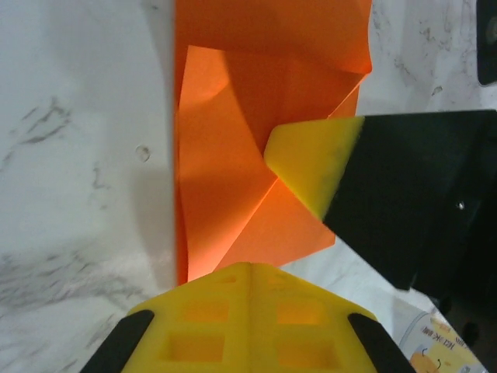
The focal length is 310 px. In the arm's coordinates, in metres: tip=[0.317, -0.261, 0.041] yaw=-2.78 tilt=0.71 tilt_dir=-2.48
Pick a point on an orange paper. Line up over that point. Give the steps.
Orange paper: at (262, 64)
Going straight down, the gripper lands at: (202, 243)
Offset right in the picture ≈ 0.027 m
Offset up in the picture ≈ 0.066 m
Picture right, in the arm's axes = (cos(yaw), sin(yaw)) = (cos(-2.78), sin(-2.78)) = (-0.935, -0.354)
Picture up, in the arm's axes = (-sin(yaw), cos(yaw)) = (0.354, -0.935)
Move = offset right × picture right + offset up × picture up = 0.027 × (-0.935, -0.354) + 0.066 × (0.354, -0.935) = (-0.002, -0.071) m
Target = tip + move = (0.317, -0.261) + (-0.002, -0.071) = (0.315, -0.332) m
Distance to move = √((-0.002)² + (-0.071)²) = 0.071 m
Lined up before the move (within 0.02 m)? 0.071 ≥ 0.02, so no
